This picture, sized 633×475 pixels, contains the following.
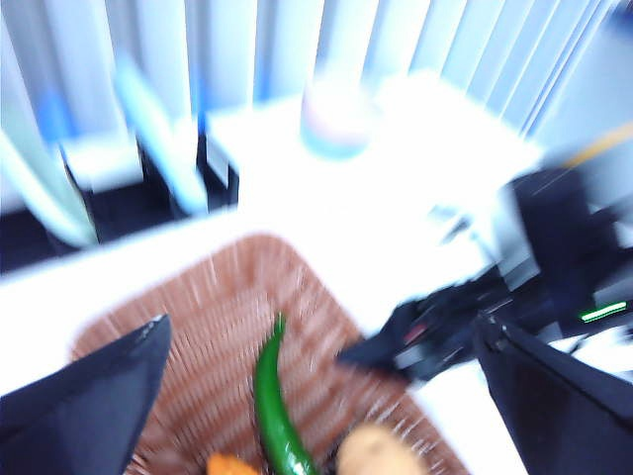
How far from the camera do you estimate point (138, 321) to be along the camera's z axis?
43.0 cm

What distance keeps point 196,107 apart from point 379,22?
40.0cm

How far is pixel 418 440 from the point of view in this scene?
0.264 feet

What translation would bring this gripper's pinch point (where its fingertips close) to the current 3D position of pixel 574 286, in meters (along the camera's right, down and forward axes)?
(0.134, -0.001, 0.110)

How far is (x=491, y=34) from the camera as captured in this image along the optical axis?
111.5 centimetres

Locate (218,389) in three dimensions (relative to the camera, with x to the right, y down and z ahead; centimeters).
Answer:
(-2.0, 2.9, 8.7)

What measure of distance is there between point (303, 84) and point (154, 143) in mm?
459

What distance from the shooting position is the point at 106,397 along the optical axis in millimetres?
86

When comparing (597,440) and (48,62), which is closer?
(597,440)

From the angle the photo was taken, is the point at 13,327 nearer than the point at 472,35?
Yes

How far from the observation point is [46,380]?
8.2 cm

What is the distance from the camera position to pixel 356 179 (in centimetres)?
76.0

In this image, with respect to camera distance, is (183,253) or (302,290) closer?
(302,290)

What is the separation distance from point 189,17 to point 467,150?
569 mm

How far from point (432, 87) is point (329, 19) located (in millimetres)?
361

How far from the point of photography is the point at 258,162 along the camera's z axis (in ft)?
2.507

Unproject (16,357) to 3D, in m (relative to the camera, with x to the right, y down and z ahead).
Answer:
(-0.322, 0.125, 0.472)

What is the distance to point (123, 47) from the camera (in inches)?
26.54

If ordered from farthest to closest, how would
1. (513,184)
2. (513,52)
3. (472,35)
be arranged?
(513,52) → (472,35) → (513,184)

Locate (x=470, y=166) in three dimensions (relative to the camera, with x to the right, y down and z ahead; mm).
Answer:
(284, -139, 875)

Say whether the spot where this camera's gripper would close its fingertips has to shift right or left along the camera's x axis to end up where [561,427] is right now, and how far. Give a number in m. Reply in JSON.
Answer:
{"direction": "right", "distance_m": 0.029}

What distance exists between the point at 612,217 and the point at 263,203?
1.735 ft

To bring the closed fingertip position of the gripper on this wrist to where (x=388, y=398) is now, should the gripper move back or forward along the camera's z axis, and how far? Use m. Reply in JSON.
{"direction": "back", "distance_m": 0.034}

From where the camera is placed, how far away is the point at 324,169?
0.784m

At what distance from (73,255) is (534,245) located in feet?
1.752

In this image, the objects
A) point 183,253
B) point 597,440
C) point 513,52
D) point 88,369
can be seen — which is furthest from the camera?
point 513,52

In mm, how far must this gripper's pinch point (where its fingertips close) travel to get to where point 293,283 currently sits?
368
